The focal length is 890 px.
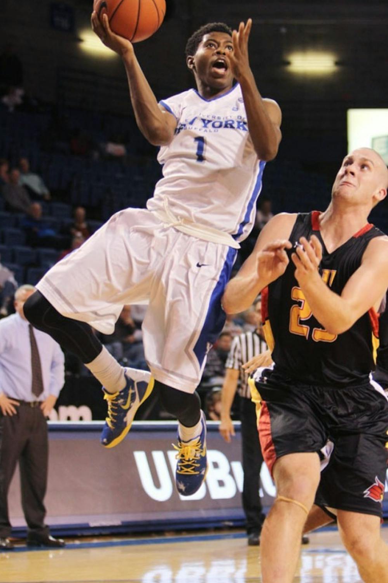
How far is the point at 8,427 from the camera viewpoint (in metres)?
7.82

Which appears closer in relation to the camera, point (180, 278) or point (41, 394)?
point (180, 278)

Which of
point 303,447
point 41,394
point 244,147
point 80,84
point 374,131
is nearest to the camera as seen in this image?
point 303,447

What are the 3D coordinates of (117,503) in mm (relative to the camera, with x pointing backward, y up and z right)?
(-8454, -2015, -731)

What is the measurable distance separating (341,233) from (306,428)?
93 cm

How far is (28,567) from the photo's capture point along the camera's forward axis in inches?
254

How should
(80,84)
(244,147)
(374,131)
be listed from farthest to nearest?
(80,84)
(374,131)
(244,147)

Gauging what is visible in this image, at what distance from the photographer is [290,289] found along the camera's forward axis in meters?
4.12

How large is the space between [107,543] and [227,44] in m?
4.94

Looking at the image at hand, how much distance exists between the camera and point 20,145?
15913mm

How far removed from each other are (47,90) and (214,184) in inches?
609

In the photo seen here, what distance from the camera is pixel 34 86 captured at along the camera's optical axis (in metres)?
18.9

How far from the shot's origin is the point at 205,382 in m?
11.0

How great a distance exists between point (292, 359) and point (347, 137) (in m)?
16.7

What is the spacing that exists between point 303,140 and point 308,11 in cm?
298

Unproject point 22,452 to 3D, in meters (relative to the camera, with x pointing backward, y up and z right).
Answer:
(-7.85, -1.43, -1.52)

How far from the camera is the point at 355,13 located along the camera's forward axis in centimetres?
1998

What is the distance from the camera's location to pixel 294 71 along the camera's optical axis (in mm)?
20858

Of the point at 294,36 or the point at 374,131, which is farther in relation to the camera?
the point at 294,36

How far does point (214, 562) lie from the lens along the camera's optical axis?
678 centimetres

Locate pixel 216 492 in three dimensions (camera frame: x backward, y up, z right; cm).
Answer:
(-906, -206, 23)

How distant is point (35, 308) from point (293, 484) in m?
1.50

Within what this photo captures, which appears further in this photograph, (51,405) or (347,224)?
(51,405)
